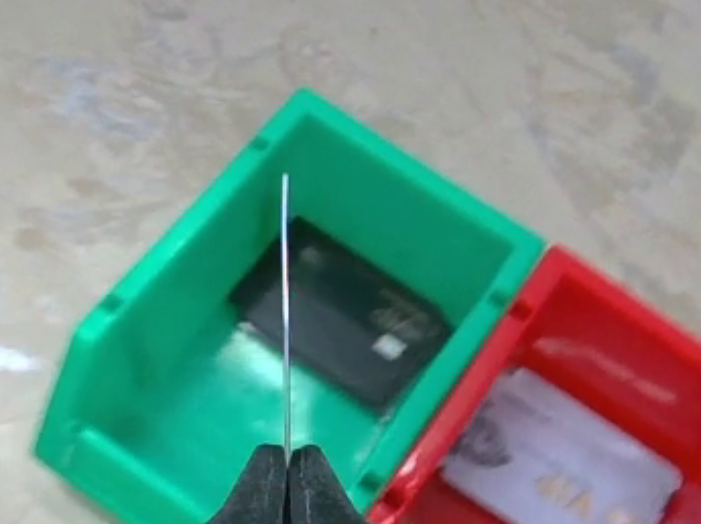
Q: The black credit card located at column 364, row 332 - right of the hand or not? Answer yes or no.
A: Yes
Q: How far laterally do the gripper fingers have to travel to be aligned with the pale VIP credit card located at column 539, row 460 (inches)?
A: It comes to 4.3 in right.
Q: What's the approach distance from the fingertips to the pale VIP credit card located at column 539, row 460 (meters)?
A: The pale VIP credit card located at column 539, row 460: 0.110 m.
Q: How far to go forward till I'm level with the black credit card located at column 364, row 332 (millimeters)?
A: It's 167 mm.
